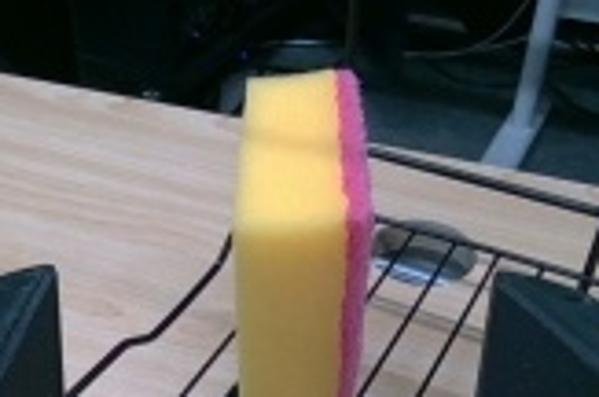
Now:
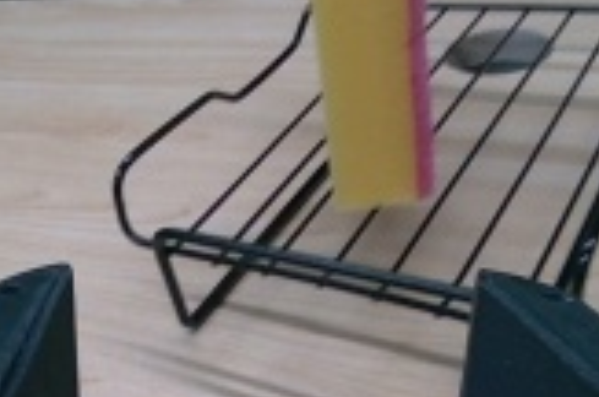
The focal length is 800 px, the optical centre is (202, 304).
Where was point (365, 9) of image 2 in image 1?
[295, 375]
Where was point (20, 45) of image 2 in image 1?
out of view
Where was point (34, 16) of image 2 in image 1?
out of view
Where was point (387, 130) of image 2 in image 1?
out of view
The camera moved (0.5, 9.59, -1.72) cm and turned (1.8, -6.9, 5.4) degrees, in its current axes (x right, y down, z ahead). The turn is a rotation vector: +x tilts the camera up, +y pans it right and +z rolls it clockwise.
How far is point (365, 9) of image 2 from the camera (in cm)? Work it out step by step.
Match in image 1: (295, 375)
Lens distortion: small
Without the rotation = (295, 375) rotated by (-1.8, 6.9, -5.4) degrees = (403, 388)
Disparity in y = 388 - 9 = 379 px
Pixels from centre = 388 - 304 = 84 px
Depth = (focal length × move down - pixels from centre × move ahead) / disparity = (800 × 9.59 - 84 × (-1.72)) / 379 = (7672 - (-144.48)) / 379 = 7816.48 / 379 = 20.6 cm
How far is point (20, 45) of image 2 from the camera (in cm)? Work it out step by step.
Match in image 1: out of view, so can't triangulate
Estimated depth ≈ 53.6 cm
